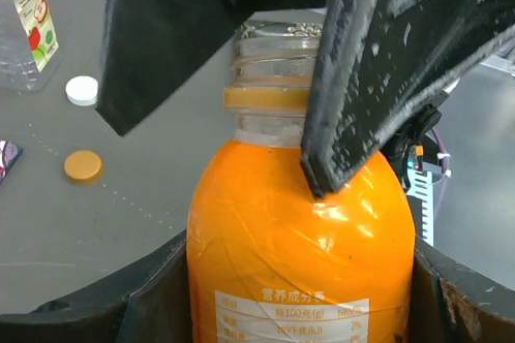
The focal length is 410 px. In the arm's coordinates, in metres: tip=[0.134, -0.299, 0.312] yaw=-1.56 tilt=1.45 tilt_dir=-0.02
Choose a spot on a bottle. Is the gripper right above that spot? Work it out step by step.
Bottle: at (301, 272)
Spot straight below the gripper: (298, 231)
Offset right in the image ≈ -0.009 m
Offset up in the image ≈ -0.036 m
Image right, in the arm's axes = (cos(yaw), sin(yaw)) = (cos(-1.56), sin(-1.56)) = (0.011, -1.000)
Image up, in the arm's axes = (-sin(yaw), cos(yaw)) = (1.000, 0.011)
Move = offset right * image right + offset up * image up = -0.009 * (0.011, -1.000) + (-0.036) * (1.000, 0.011) = (-0.036, 0.009) m
New position = tip + move = (0.134, -0.299) + (-0.036, 0.009) = (0.098, -0.290) m
Length of the move = sqrt((-0.036)^2 + 0.009^2) = 0.037 m
Lined up (within 0.02 m)? 0.037 >= 0.02, so no
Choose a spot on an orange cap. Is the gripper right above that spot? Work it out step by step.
Orange cap: at (83, 166)
Spot straight below the gripper: (298, 231)
Offset right in the image ≈ -0.191 m
Offset up in the image ≈ 0.192 m
Image right, in the arm's axes = (cos(yaw), sin(yaw)) = (cos(-1.56), sin(-1.56)) = (0.011, -1.000)
Image up, in the arm's axes = (-sin(yaw), cos(yaw)) = (1.000, 0.011)
Move = offset right * image right + offset up * image up = -0.191 * (0.011, -1.000) + 0.192 * (1.000, 0.011) = (0.190, 0.193) m
New position = tip + move = (0.134, -0.299) + (0.190, 0.193) = (0.324, -0.106) m
Length of the move = sqrt(0.190^2 + 0.193^2) = 0.271 m
Lined up (within 0.02 m)? 0.271 >= 0.02, so no
